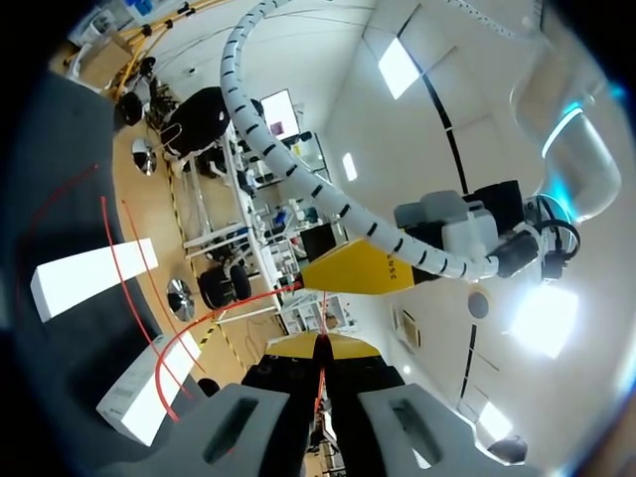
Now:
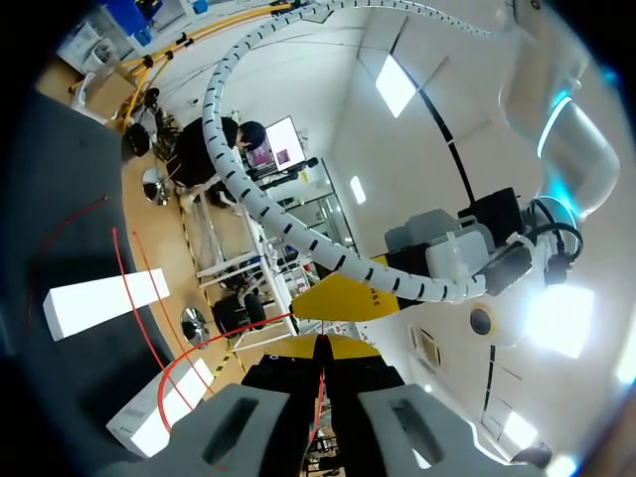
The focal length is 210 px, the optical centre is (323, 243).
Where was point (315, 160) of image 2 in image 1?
[309, 134]
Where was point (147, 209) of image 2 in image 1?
[137, 177]
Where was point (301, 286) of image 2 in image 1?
[287, 259]
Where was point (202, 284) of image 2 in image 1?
[188, 255]
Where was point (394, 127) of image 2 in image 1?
[392, 109]
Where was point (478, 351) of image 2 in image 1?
[458, 337]
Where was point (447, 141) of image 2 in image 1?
[445, 128]
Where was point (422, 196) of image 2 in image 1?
[415, 179]
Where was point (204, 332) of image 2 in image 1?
[189, 304]
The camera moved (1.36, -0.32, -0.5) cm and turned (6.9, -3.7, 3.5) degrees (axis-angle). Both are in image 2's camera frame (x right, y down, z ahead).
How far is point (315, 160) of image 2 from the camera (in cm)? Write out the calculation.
In image 1: (309, 134)
Lens distortion: too large to triangulate
Depth by eye ≈ 332.2 cm
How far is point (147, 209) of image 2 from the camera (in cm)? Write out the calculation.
In image 1: (137, 177)
Lens distortion: too large to triangulate
Depth by eye ≈ 128.0 cm
